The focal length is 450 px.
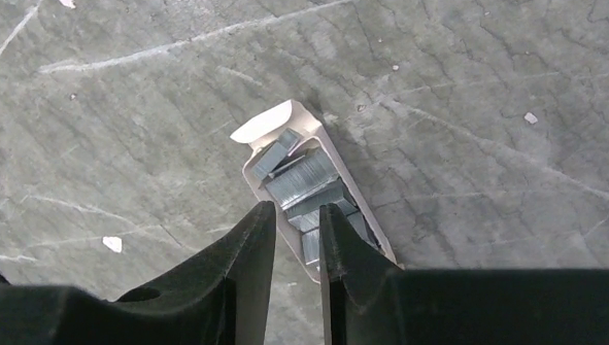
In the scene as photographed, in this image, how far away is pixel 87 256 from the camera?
0.216 m

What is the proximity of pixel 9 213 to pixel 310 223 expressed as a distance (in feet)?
0.489

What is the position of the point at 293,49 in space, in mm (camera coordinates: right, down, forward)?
(-4, -43, 155)

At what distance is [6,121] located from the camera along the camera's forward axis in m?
0.194

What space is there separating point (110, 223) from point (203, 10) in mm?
107

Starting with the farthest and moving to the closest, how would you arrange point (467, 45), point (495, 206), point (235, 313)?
point (495, 206)
point (467, 45)
point (235, 313)

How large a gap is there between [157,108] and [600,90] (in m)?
0.157

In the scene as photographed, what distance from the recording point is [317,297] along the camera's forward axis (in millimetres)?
197

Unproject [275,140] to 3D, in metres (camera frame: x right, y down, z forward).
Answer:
(-0.010, -0.012, 0.163)

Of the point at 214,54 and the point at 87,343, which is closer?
the point at 87,343

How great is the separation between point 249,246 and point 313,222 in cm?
7.1

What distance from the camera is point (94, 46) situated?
170 millimetres

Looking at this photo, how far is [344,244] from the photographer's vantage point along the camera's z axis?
0.336 feet

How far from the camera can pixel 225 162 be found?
179 millimetres

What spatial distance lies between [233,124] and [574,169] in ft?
0.403

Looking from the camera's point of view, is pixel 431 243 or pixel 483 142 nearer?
pixel 483 142

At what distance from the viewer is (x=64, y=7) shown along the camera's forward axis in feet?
0.547

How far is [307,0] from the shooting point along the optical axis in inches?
5.79

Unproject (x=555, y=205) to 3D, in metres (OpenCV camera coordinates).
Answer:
(0.090, 0.012, 0.157)

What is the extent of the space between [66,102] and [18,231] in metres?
0.079

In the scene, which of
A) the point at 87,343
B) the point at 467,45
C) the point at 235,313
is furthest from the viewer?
the point at 467,45

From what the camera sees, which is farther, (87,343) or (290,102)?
(290,102)

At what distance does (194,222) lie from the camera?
194 mm
